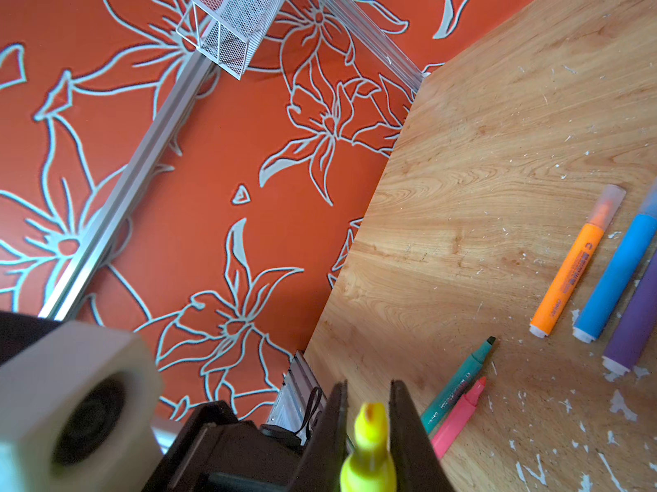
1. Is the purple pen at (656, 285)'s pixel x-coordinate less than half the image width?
no
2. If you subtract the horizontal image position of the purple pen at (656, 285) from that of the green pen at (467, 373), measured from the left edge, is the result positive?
no
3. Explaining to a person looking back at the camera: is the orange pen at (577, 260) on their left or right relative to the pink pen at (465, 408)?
left
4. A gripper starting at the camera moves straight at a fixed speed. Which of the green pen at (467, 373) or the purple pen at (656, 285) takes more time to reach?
the green pen
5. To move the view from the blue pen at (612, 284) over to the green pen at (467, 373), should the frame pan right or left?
left
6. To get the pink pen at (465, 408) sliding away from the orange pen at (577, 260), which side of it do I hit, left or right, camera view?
right
